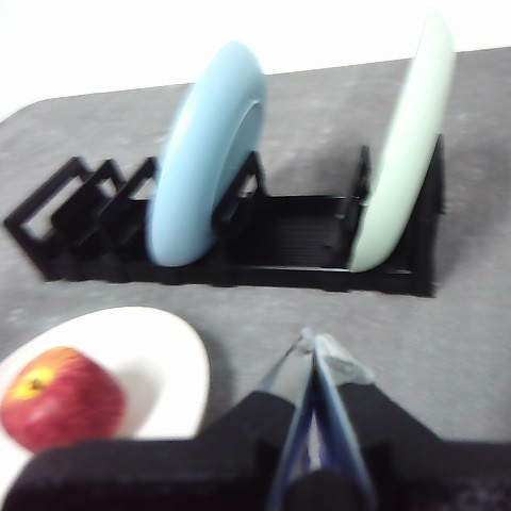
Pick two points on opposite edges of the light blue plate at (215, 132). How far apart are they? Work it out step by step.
Physical size ≈ 18.4 cm
Opposite edges: (158, 264), (250, 52)
Size in pixels = √((250 - 158)² + (264 - 52)²) = 231 px
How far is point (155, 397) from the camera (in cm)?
36.1
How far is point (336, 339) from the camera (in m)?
0.37
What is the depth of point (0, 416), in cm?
30.3
